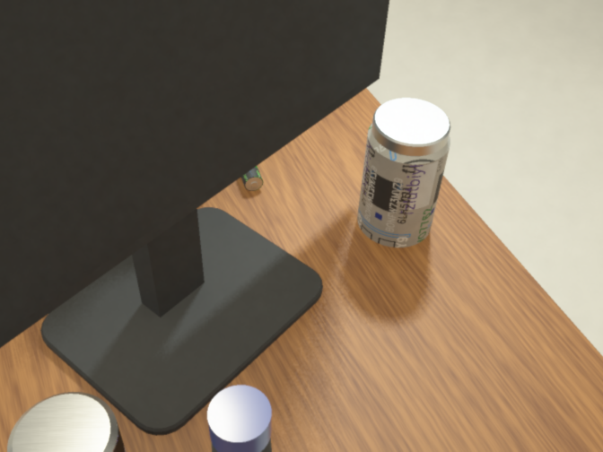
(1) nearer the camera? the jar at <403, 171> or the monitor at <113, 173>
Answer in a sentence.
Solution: The monitor is closer to the camera.
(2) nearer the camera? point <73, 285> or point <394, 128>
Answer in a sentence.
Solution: Point <73, 285> is closer to the camera.
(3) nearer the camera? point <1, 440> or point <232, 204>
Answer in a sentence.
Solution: Point <1, 440> is closer to the camera.
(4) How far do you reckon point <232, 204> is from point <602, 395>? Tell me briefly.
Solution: About 405 millimeters, straight-line.
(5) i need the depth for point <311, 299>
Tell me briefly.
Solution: Looks like 668 millimeters.
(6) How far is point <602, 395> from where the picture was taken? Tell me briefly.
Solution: Close to 616 millimeters.
